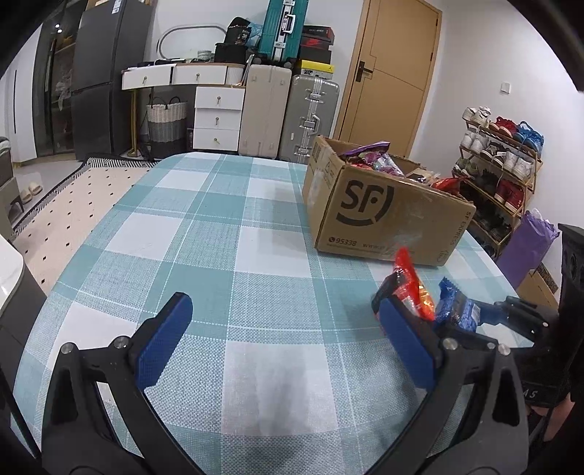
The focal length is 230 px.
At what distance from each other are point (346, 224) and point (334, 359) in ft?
0.442

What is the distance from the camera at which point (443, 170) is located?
1.812m

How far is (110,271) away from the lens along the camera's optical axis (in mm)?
171

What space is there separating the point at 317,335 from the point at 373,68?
7.960 feet

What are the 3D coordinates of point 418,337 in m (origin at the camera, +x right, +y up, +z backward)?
(0.051, -0.041, -0.068)

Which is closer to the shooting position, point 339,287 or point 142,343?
point 142,343

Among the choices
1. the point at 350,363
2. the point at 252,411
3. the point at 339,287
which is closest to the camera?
the point at 252,411

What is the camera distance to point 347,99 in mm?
1890

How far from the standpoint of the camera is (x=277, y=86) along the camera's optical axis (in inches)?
53.08

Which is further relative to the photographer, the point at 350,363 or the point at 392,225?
the point at 392,225

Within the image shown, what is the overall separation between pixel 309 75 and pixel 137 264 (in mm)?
1749

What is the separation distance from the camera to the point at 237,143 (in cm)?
159.3

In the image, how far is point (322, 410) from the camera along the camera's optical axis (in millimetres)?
117

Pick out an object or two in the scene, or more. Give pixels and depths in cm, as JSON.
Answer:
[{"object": "red snack packet", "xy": [411, 289], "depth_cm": 15.0}]

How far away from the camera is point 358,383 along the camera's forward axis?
0.137 meters

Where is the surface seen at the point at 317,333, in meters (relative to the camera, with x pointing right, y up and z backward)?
(0.027, -0.087, -0.173)

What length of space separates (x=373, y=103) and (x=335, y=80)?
46.6cm

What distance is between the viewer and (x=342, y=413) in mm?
115
